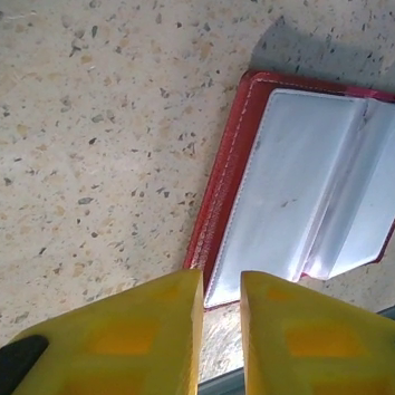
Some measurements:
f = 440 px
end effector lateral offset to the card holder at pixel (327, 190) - right 4.7 cm
